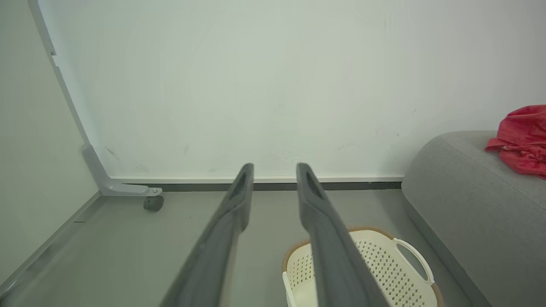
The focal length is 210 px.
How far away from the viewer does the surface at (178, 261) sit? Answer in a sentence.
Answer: From where the picture was taken, the surface at (178, 261) is about 57.4 cm away.
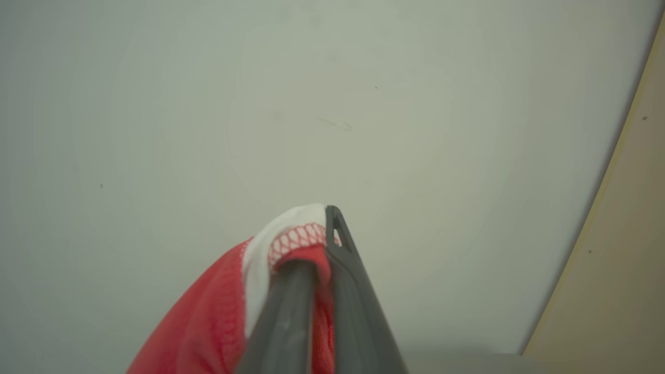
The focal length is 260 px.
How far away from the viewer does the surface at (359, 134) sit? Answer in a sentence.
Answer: From where the picture was taken, the surface at (359, 134) is about 52.5 cm away.
